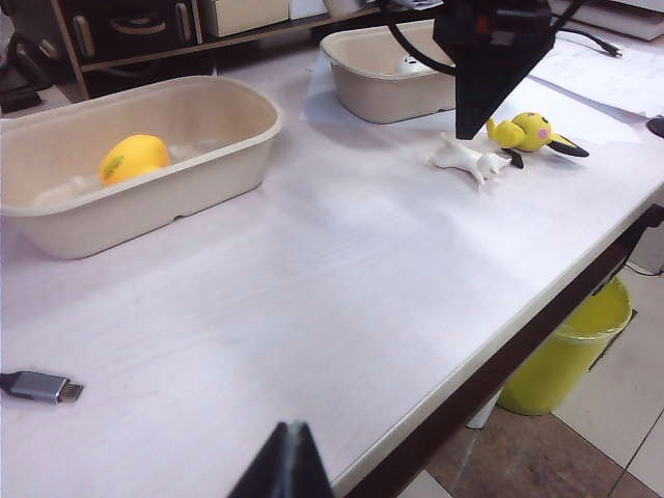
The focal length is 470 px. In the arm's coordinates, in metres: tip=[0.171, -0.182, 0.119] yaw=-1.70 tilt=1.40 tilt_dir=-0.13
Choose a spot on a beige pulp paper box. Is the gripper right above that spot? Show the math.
Beige pulp paper box: pixel (198, 176)
Spot straight below the gripper: below the image
Offset right in the image ≈ -0.078 m
Offset up in the image ≈ 0.199 m
Image right, in the arm's axes = (cos(yaw), sin(yaw)) = (cos(-1.70), sin(-1.70)) = (-0.129, -0.992)
Image up, in the arm's axes = (-sin(yaw), cos(yaw)) = (0.992, -0.129)
Move = offset right * image right + offset up * image up = -0.078 * (-0.129, -0.992) + 0.199 * (0.992, -0.129) = (0.207, 0.052) m
New position = tip + move = (0.171, -0.182) + (0.207, 0.052) = (0.378, -0.130) m
Distance to move = sqrt(0.207^2 + 0.052^2) = 0.213 m
Lined up (within 0.02 m)? 0.213 >= 0.02, so no
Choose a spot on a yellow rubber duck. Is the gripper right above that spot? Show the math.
Yellow rubber duck: pixel (133, 158)
Spot straight below the gripper: below the image
Offset right in the image ≈ -0.123 m
Offset up in the image ≈ 0.216 m
Image right, in the arm's axes = (cos(yaw), sin(yaw)) = (cos(-1.70), sin(-1.70)) = (-0.129, -0.992)
Image up, in the arm's axes = (-sin(yaw), cos(yaw)) = (0.992, -0.129)
Move = offset right * image right + offset up * image up = -0.123 * (-0.129, -0.992) + 0.216 * (0.992, -0.129) = (0.230, 0.094) m
New position = tip + move = (0.171, -0.182) + (0.230, 0.094) = (0.401, -0.088) m
Distance to move = sqrt(0.230^2 + 0.094^2) = 0.248 m
Lined up (within 0.02 m)? 0.248 >= 0.02, so no
